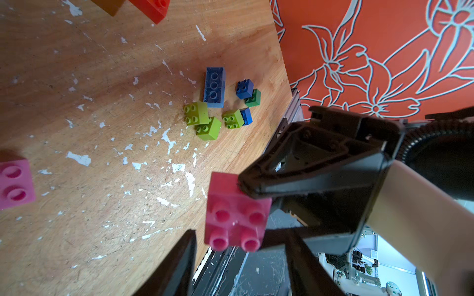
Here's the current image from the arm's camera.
Prompt: How should I move, left or right, to get my gripper in line with the dark green brick seen at (253,97)?
A: left
B: right
Response: B: right

Prompt: Say how the jaws should travel, in their own frame, to arrive at the held pink brick seen at (235,204).
A: left: 0.2 cm / down: 2.0 cm / forward: 0.3 cm
B: left: 0.2 cm / up: 2.0 cm / forward: 0.3 cm
Response: B: left: 0.2 cm / up: 2.0 cm / forward: 0.3 cm

Prompt: How would you describe where the long blue brick seen at (214,87) is, relative to the fingers, on all three gripper axes?
A: right: 4.5 cm / down: 3.7 cm / forward: 24.5 cm
B: right: 4.5 cm / up: 3.7 cm / forward: 24.5 cm
C: left: 4.5 cm / up: 3.7 cm / forward: 24.5 cm
D: left: 4.5 cm / down: 3.7 cm / forward: 24.5 cm
Response: C: left: 4.5 cm / up: 3.7 cm / forward: 24.5 cm

Prompt: How far forward must the end effector still travel before its fingertips draw level with the dark green brick seen at (253,97)?
A: 32.8 cm
B: 22.1 cm
C: 10.0 cm
D: 14.9 cm
Response: A: 32.8 cm

